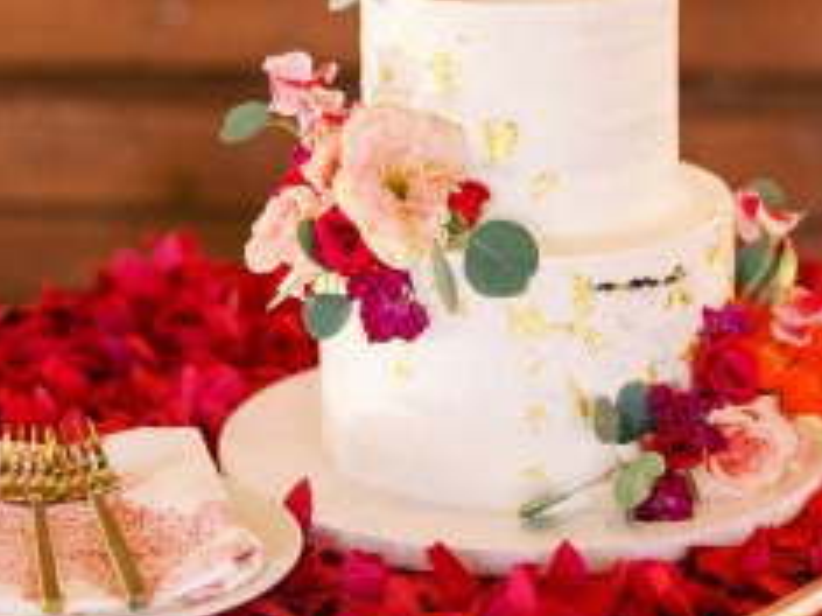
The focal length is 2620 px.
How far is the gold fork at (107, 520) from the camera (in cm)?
188.6
